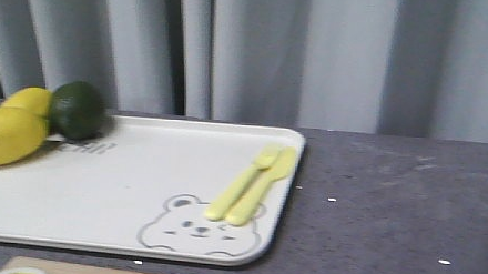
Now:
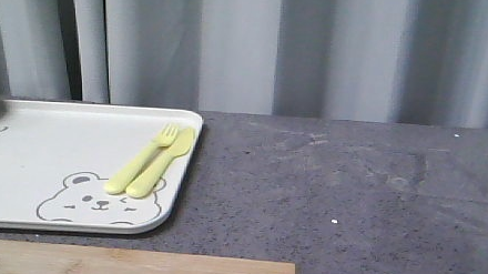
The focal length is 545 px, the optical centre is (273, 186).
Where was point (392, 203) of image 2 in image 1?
out of view
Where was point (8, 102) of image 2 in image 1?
[116, 118]
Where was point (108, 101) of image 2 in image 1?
[210, 117]
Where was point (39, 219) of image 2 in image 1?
[141, 245]
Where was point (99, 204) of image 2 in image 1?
[198, 231]
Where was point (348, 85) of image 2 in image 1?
[461, 103]
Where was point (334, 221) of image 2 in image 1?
[443, 261]
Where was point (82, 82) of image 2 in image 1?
[186, 96]
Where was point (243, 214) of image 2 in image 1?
[343, 248]
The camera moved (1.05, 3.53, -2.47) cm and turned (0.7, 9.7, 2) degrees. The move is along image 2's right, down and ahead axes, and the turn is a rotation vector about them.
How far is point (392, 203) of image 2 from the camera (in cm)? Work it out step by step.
Match in image 1: out of view, so can't triangulate
Estimated depth ~ 55.7 cm
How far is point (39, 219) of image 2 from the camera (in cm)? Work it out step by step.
Match in image 1: (141, 245)
Lens distortion: small
Corrected for the turn = (141, 245) rotated by (-0.7, -9.7, -2) degrees = (40, 262)
Parallax in y = 262 - 219 = 43 px
Pixels from centre = 262 - 186 = 76 px
Depth = (focal length * move down - pixels from centre * move ahead) / parallax = (545 * 3.53 - 76 * (-2.47)) / 43 = (1923.85 - (-187.72)) / 43 = 2111.57 / 43 = 49.1 cm
